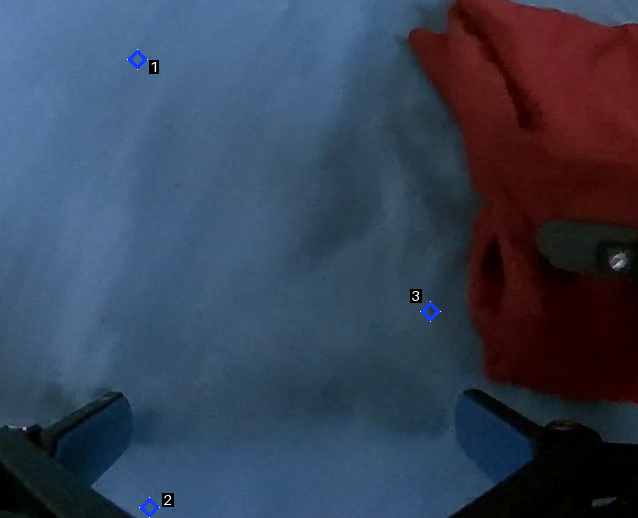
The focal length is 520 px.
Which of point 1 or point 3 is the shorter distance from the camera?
point 3
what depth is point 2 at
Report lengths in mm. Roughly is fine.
~137 millimeters
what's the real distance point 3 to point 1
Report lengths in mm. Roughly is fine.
~196 millimeters
